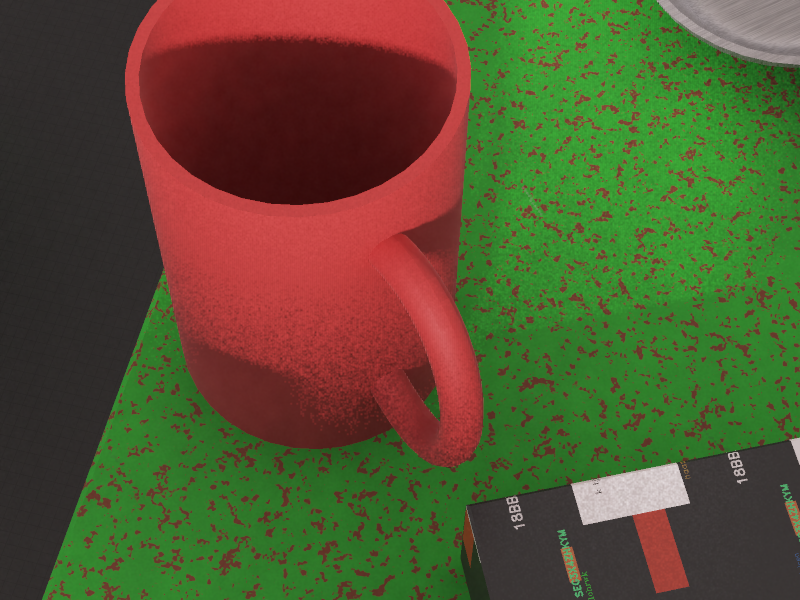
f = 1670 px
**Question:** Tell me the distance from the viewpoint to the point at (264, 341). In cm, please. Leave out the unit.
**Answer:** 39.5

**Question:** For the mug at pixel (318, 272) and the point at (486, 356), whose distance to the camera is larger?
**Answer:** point at (486, 356)

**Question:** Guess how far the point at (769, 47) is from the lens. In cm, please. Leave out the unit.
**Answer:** 50.6

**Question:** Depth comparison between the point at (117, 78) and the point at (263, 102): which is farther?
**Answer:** point at (117, 78)

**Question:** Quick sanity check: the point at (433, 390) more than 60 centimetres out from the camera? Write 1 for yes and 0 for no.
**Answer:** 0

